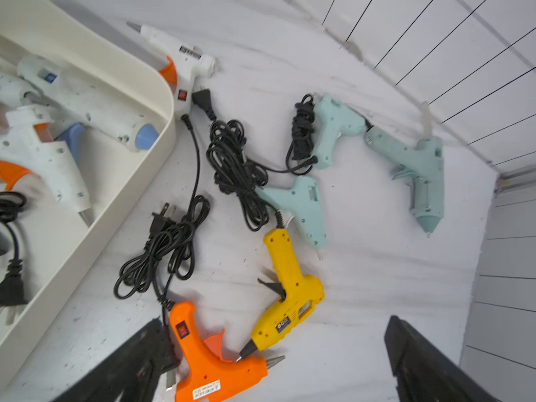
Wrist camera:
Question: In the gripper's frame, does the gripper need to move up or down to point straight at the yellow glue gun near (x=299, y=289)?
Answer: Down

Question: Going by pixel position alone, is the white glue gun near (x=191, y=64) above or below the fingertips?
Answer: Above

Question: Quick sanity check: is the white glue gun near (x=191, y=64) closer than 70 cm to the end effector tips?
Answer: Yes

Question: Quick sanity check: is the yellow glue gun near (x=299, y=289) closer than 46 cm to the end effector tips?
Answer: Yes

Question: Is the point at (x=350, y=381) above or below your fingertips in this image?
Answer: Below

